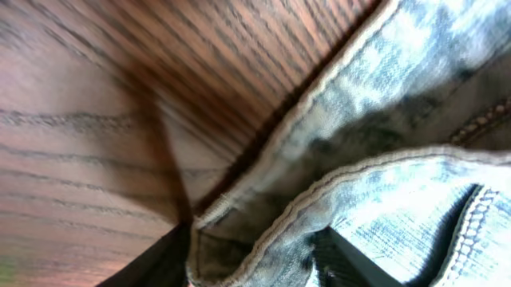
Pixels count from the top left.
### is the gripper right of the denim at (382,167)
Nope

